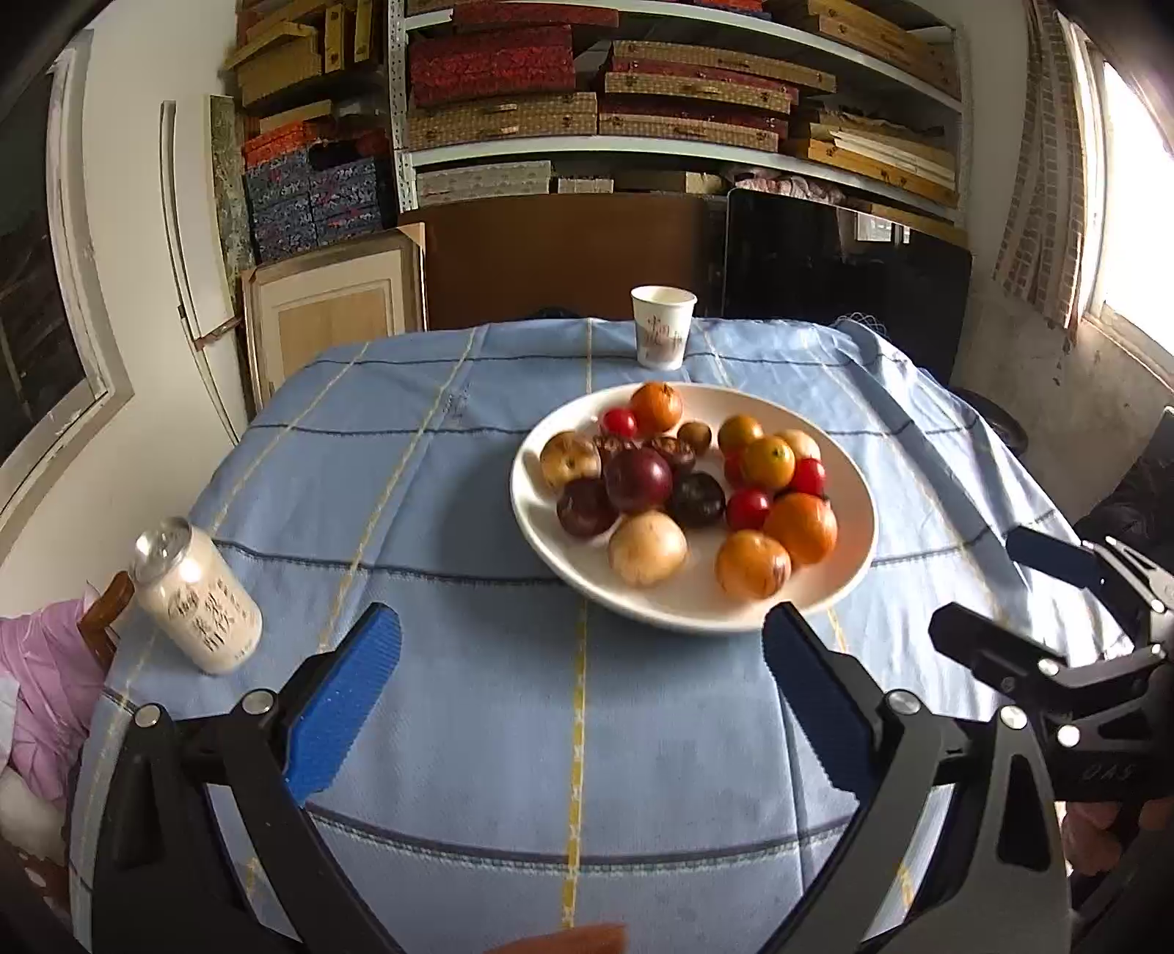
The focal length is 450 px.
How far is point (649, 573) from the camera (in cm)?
24.7
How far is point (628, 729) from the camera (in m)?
0.201
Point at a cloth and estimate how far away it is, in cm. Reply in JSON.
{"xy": [454, 661], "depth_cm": 23.1}
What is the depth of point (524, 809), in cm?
16.8
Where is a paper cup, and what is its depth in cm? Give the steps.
Pixel: (662, 326)
Endpoints: (635, 328), (690, 328)
Apparent span = 690 - 635 = 55 px
Real span ≈ 6.1 cm
Depth = focal length * real span / apparent span = 450 * 6.1 / 55 = 49.9 cm
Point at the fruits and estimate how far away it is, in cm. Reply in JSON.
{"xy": [689, 488], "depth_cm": 29.5}
